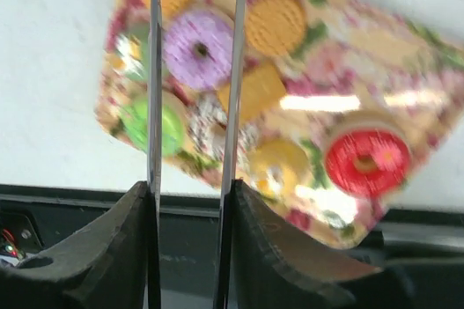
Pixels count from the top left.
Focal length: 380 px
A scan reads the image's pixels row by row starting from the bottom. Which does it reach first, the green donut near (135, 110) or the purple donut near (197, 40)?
the green donut
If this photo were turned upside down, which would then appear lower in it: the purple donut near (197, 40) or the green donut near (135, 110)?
the purple donut
